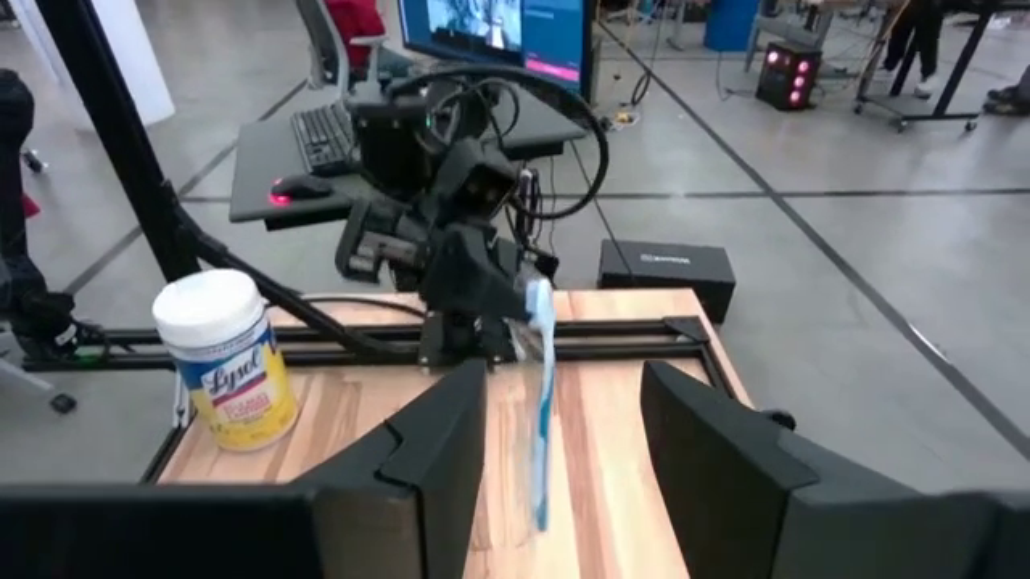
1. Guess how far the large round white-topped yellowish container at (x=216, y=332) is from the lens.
0.552 m
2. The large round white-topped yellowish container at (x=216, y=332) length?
0.227 m
